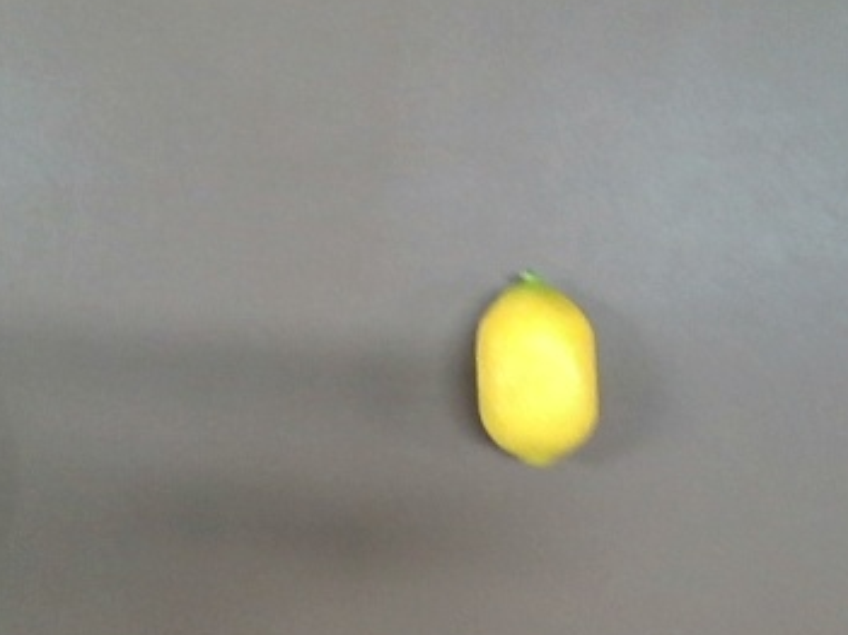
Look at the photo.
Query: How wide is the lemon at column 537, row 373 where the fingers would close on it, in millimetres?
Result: 55 millimetres
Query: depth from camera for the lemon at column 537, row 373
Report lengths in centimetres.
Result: 42.7 centimetres
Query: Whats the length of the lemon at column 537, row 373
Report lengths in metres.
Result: 0.091 metres
